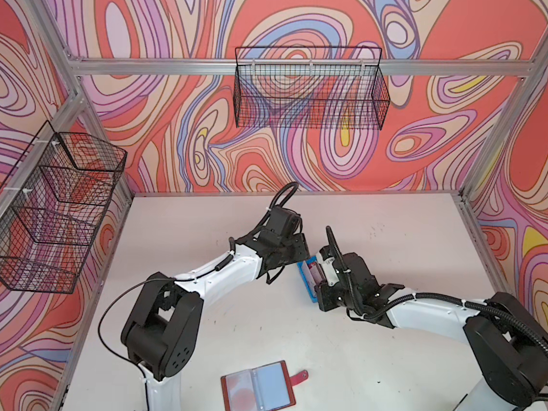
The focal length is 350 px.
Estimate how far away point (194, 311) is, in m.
0.494
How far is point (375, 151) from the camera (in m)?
1.169
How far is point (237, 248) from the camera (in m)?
0.656
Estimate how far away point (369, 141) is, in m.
1.142
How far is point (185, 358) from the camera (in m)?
0.529
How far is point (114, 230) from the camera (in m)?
1.188
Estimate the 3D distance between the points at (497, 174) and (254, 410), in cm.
99.8
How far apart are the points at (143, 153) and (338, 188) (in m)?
0.675
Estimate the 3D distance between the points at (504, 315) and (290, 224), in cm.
40.6
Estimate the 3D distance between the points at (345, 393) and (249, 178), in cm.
74.5
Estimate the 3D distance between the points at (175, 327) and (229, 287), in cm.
13.4
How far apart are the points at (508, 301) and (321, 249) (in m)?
0.417
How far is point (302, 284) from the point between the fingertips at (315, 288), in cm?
6.4
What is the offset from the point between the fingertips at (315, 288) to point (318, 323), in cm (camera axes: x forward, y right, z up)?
0.2, 0.9, -9.3
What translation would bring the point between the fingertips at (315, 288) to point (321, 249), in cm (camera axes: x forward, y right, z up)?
-8.1, 0.8, 10.5
